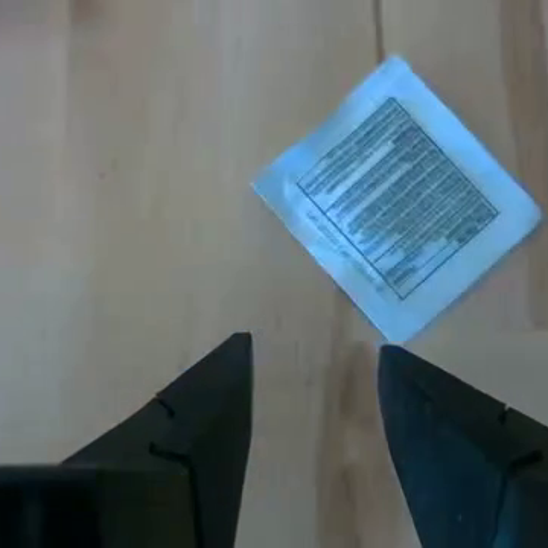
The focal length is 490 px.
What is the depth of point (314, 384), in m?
0.124
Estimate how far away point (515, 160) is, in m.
0.129
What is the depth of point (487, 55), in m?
0.132
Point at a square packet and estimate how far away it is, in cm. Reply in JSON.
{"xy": [398, 198], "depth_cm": 12.8}
